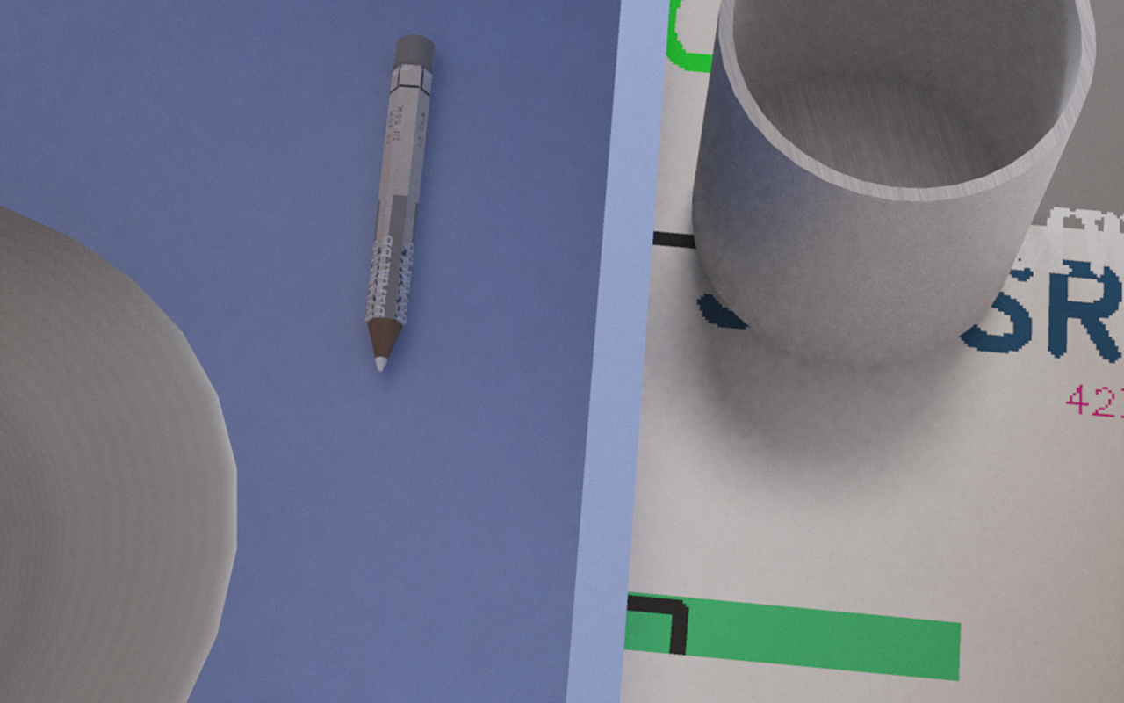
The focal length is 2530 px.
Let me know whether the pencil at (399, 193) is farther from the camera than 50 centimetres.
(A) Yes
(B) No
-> (A)
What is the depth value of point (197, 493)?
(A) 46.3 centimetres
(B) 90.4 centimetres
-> (A)
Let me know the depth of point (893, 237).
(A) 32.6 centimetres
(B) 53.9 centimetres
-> (B)
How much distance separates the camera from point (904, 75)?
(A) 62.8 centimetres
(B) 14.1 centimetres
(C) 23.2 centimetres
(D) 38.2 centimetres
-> (A)
